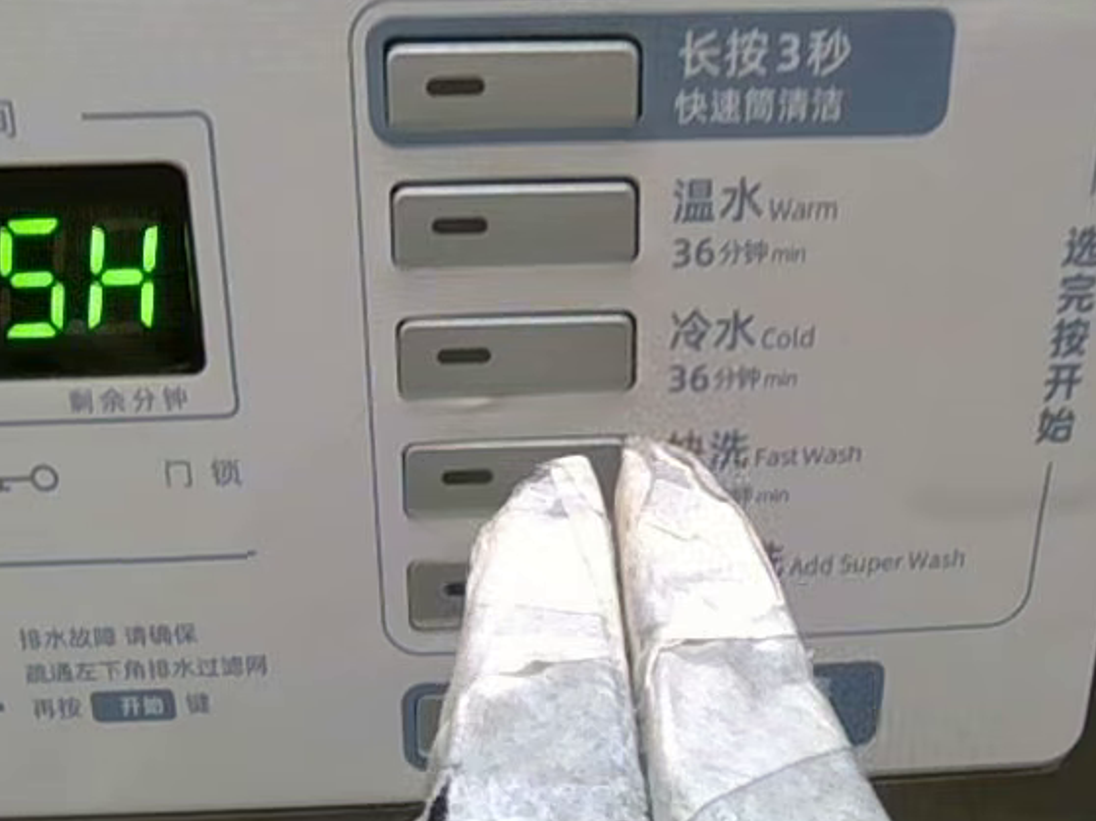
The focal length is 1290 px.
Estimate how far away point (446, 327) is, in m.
0.161
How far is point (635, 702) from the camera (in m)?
0.098
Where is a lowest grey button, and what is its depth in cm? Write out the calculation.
Position in the image: (468, 224)
Edges: (394, 227), (637, 220)
Size in the image = √((637 − 394)² + (227 − 220)²) = 243 px
Real size ≈ 3.0 cm
Distance from the camera = focal length × real size / size in the image = 1290 × 3.0 / 243 = 15.9 cm
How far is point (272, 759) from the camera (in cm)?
18.3
